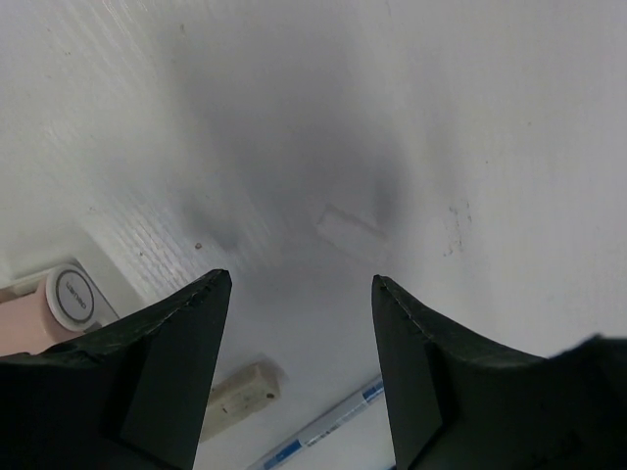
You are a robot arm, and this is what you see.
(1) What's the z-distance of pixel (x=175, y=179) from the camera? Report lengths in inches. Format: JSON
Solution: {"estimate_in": 5.6}
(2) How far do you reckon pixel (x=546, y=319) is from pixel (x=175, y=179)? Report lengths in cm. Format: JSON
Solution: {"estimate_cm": 20.9}
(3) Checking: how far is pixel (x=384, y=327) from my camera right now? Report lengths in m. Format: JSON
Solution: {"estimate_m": 0.118}
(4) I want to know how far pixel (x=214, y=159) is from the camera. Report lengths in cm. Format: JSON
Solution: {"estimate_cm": 14.2}
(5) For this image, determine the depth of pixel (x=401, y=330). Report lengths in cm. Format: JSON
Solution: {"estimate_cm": 9.6}
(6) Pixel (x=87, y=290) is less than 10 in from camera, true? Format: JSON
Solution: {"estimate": true}
